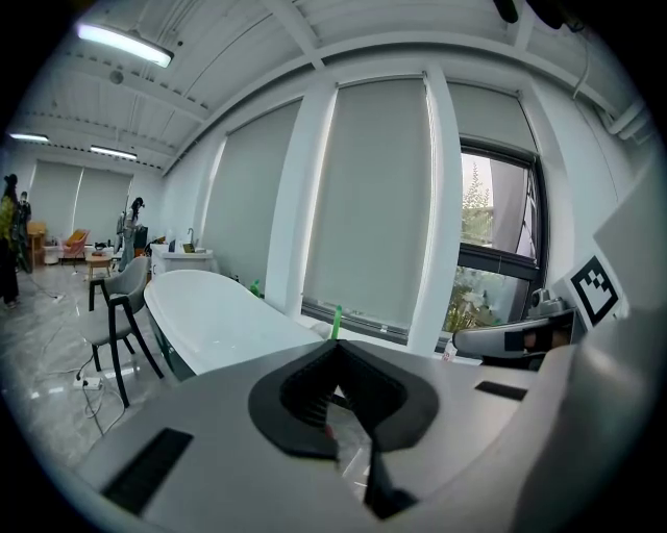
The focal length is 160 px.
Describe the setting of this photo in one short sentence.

It is a bright indoor room with white walls, tall windows and a shiny grey floor.

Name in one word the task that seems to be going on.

Grasping

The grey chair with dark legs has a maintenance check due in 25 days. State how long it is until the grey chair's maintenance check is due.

25 days

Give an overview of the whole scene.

A wide, fisheye view shows a bright room with tall windows, most of them covered by grey blinds. A gripper with black jaws fills the foreground, with a long white surface and a grey chair with dark legs beyond it. More furniture and some figures are visible at the far left.

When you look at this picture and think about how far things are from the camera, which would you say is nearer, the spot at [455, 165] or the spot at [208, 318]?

spot at [455, 165]

